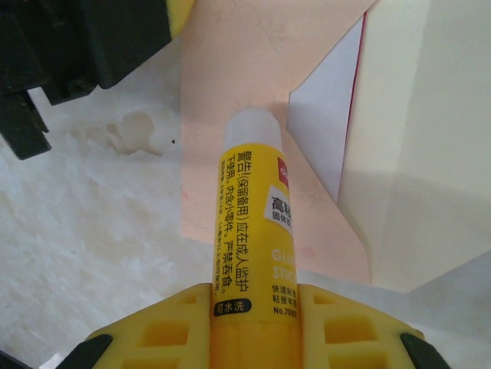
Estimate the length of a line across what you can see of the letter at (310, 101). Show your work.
Actual size: about 2.8 cm
Endpoints: (289, 98), (350, 108)
Apparent size = sqrt((350 - 289)^2 + (108 - 98)^2) = 62 px
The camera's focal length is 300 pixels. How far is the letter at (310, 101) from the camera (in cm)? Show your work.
Distance = focal length * actual size / apparent size = 300 * 2.8 / 62 = 13.5 cm
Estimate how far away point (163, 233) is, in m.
0.200
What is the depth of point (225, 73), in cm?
15.1
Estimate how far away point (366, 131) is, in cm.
13.1
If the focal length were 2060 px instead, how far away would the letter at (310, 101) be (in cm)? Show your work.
Distance = focal length * actual size / apparent size = 2060 * 2.8 / 62 = 93.0 cm
